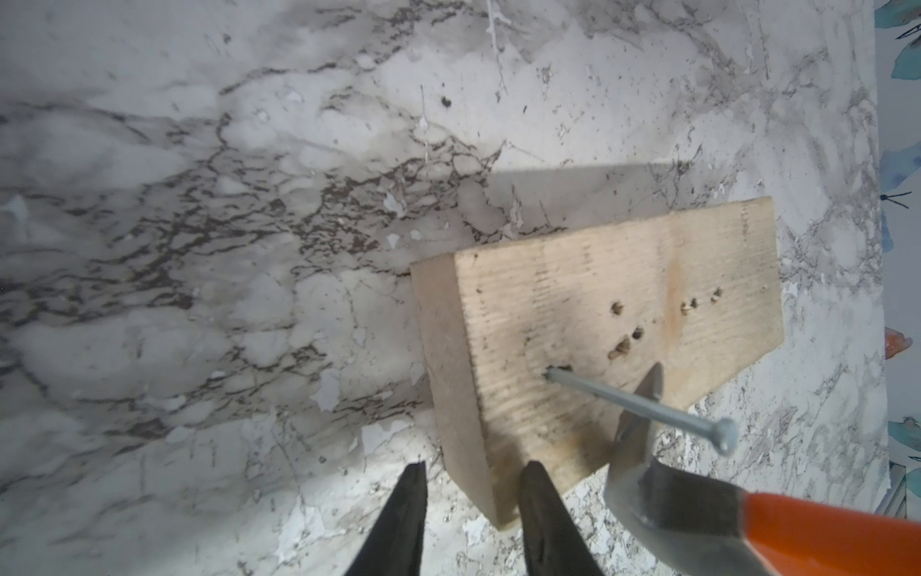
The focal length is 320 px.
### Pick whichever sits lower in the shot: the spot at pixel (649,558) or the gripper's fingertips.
the spot at pixel (649,558)

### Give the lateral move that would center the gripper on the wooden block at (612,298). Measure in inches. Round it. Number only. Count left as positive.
-2

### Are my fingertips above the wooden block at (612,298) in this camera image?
no

